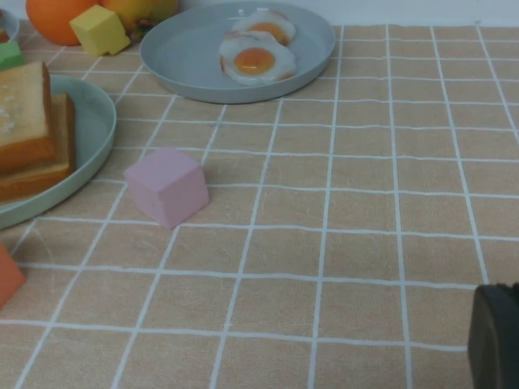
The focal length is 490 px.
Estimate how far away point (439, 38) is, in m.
0.512
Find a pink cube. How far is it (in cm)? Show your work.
Location: (166, 180)
Opposite edges: (149, 155), (188, 216)
Size in pixels = sqrt((188 - 149)**2 + (216 - 155)**2) = 72 px
Real size ~ 4.8 cm
Depth = focal length * real size / size in pixels = 490 * 4.8 / 72 = 32.7 cm
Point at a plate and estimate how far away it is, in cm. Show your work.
Location: (178, 49)
Opposite edges: (140, 52), (331, 52)
Size in pixels = 331 - 140 = 191 px
Real size ~ 18.1 cm
Depth = focal length * real size / size in pixels = 490 * 18.1 / 191 = 46.4 cm
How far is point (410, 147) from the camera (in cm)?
37.7
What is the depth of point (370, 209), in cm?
32.9
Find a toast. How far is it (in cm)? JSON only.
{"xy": [2, 101], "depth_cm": 35.0}
